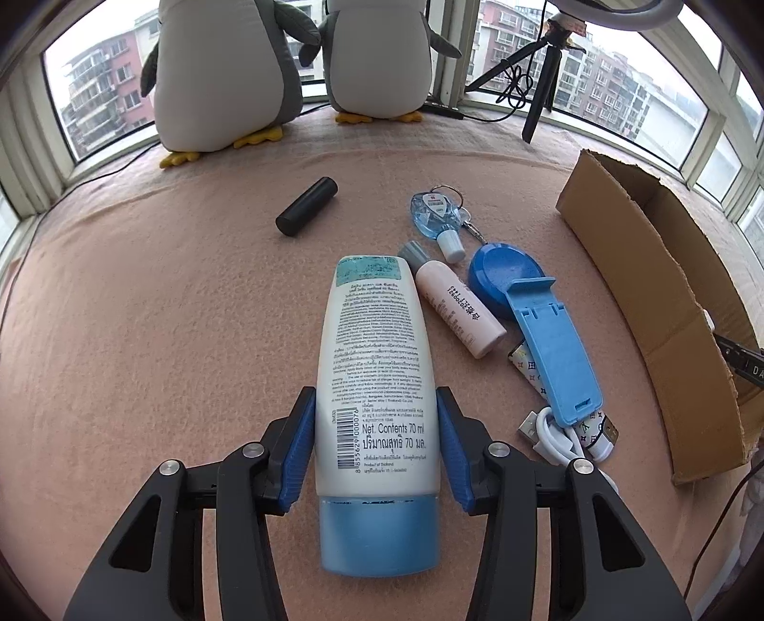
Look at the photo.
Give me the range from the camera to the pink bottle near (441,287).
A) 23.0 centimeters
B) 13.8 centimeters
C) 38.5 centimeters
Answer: B
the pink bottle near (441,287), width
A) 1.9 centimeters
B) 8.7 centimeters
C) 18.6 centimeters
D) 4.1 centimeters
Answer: A
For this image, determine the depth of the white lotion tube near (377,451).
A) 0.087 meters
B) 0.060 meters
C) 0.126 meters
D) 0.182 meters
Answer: A
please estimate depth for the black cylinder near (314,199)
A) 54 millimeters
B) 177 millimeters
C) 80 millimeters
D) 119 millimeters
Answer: B
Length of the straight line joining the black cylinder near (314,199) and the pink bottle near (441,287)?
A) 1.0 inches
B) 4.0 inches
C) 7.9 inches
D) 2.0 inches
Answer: B
